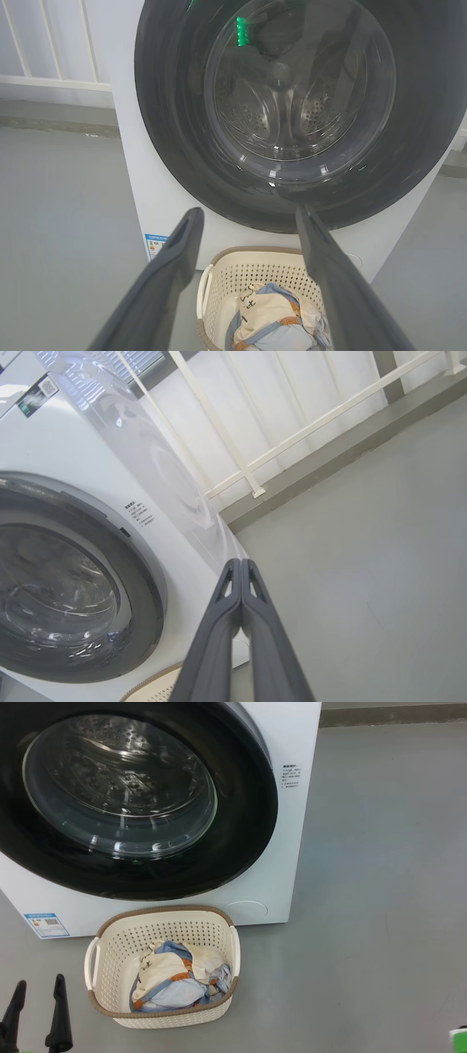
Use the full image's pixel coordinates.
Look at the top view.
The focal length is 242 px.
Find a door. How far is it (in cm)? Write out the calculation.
Pixel: (432, 98)
Opposite edges: (141, 117), (462, 117)
Size in pixels = 462 − 141 = 321 px
True size ≈ 45.7 cm
Depth = focal length × true size / size in pixels = 242 × 45.7 / 321 = 34.5 cm
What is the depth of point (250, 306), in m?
0.483
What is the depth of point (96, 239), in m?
0.666
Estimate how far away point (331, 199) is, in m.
0.425
